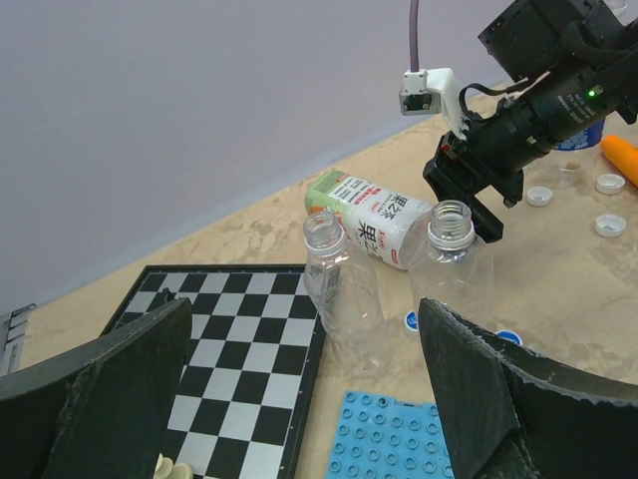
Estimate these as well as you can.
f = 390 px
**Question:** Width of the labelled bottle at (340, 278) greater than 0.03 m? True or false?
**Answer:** True

